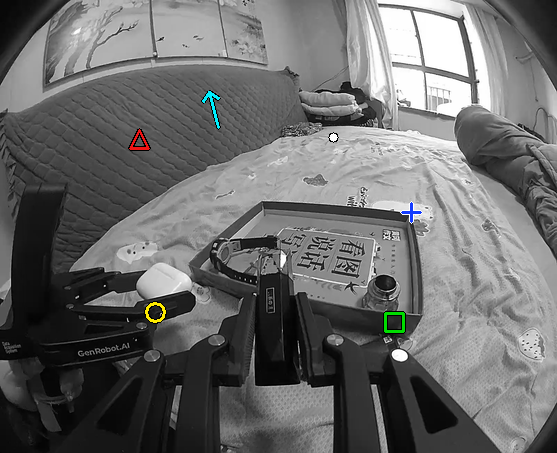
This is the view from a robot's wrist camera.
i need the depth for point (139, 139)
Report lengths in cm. About 59.4 centimeters
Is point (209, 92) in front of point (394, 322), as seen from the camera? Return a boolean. False
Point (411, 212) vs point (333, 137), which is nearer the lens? Point (411, 212)
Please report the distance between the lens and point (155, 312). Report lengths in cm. About 12.8 centimeters
